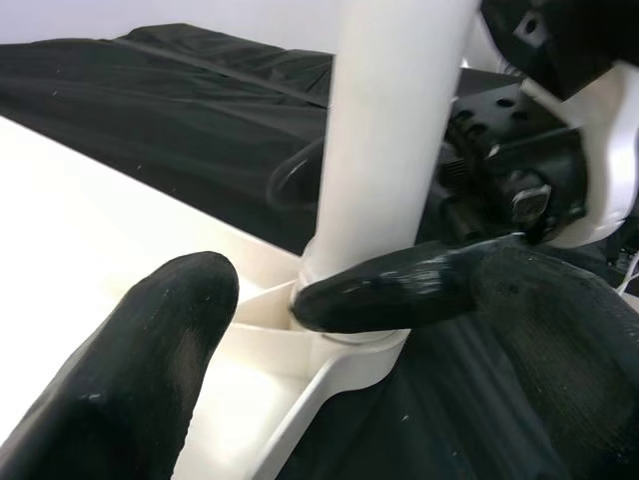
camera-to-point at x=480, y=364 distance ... 20 cm.
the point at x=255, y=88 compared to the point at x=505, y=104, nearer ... The point at x=505, y=104.
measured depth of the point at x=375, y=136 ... 12 cm.
